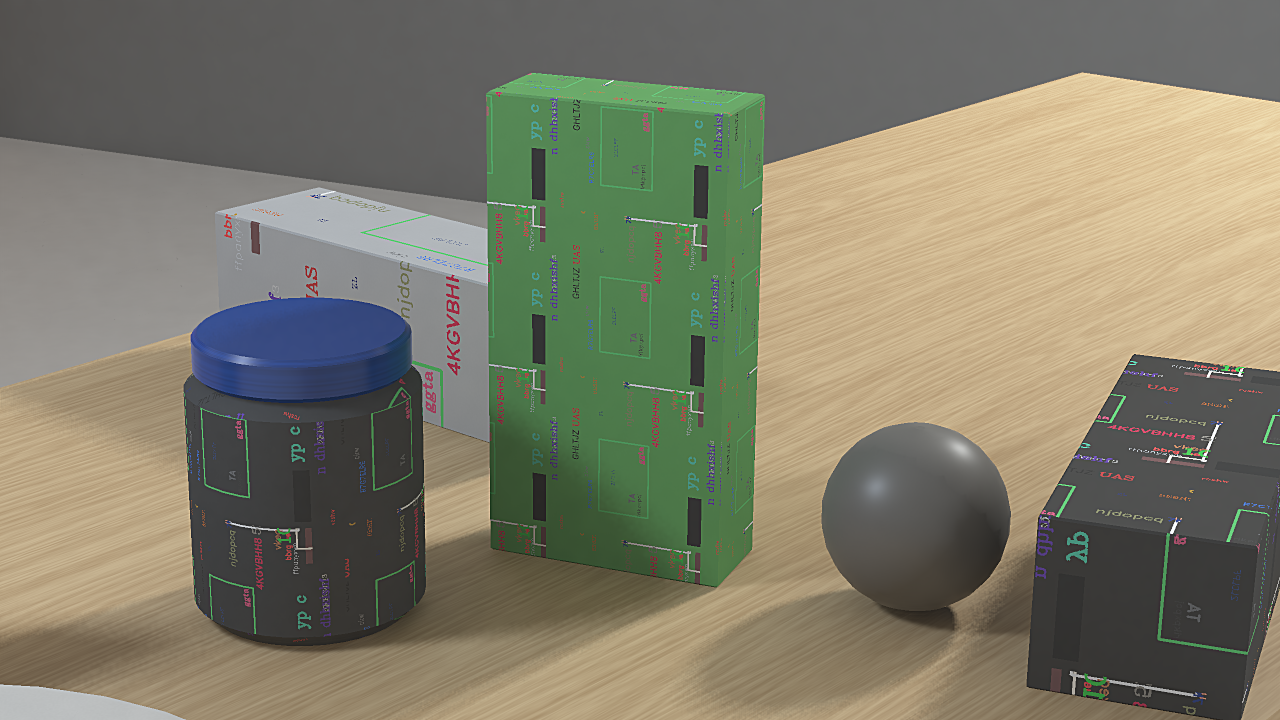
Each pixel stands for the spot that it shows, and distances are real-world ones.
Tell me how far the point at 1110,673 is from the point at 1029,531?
0.146 meters

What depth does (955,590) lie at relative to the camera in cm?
80.6

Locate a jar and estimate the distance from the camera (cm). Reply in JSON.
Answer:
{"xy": [305, 470], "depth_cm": 77.0}

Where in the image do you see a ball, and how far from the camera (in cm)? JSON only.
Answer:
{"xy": [916, 516], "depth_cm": 79.2}

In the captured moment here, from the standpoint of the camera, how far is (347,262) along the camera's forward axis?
101.9cm

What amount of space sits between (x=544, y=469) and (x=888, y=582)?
0.453ft

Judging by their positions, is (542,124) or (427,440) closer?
(542,124)

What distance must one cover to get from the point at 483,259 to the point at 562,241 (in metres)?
0.176

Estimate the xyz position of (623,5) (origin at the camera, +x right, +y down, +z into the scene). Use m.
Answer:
(-0.032, -0.677, 4.446)

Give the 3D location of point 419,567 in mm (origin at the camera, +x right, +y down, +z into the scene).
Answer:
(-77, 73, 814)

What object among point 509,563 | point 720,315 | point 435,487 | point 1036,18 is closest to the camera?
point 720,315

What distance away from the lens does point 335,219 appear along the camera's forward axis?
1060 millimetres

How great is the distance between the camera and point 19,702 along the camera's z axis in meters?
0.722

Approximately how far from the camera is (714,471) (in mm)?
832

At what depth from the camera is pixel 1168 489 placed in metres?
0.775

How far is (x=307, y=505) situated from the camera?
774mm

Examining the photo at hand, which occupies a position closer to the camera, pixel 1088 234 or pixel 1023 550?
pixel 1023 550

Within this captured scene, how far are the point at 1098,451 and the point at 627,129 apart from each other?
7.80 inches

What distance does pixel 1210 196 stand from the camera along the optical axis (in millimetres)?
1407
